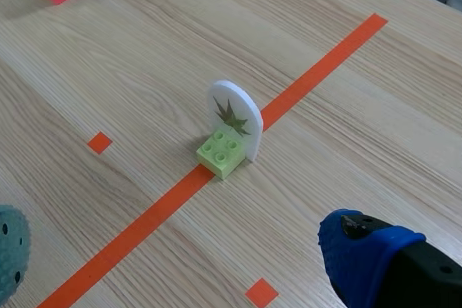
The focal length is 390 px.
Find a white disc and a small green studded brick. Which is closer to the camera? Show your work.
White disc: pixel (232, 109), depth ≈ 31.7 cm
Small green studded brick: pixel (221, 154), depth ≈ 35.1 cm
Comparison: 31.7 < 35.1
Closer: white disc
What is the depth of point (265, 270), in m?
0.33
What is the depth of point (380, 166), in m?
0.36
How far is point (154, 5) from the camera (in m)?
0.48
